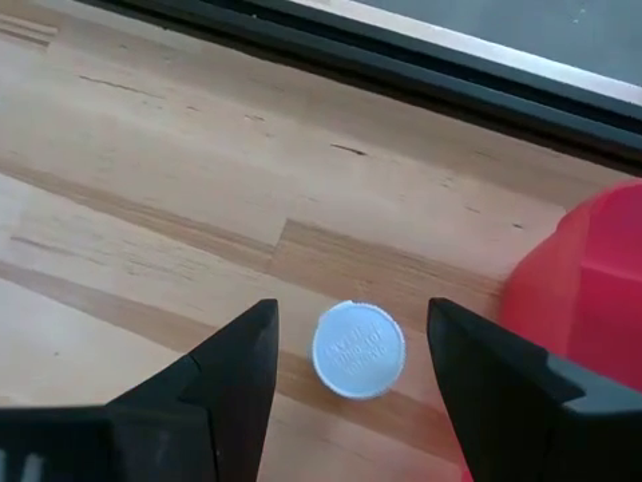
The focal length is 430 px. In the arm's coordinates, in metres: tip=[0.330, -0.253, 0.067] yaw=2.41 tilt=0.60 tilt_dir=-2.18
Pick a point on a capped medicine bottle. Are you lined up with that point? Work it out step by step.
Capped medicine bottle: at (356, 350)
Where the gripper would land if it went straight down: (359, 317)
Offset right in the image ≈ -0.001 m
Offset up in the image ≈ -0.009 m
Image right, in the arm's axes = (cos(yaw), sin(yaw)) = (cos(2.41), sin(2.41)) = (-0.744, 0.668)
Image up, in the arm's axes = (-sin(yaw), cos(yaw)) = (-0.668, -0.744)
Move = offset right * image right + offset up * image up = -0.001 * (-0.744, 0.668) + (-0.009) * (-0.668, -0.744) = (0.007, 0.006) m
Target = tip + move = (0.330, -0.253) + (0.007, 0.006) = (0.337, -0.247) m
Distance to move = sqrt(0.007^2 + 0.006^2) = 0.009 m
Lined up (within 0.02 m)? 0.009 < 0.02, so yes
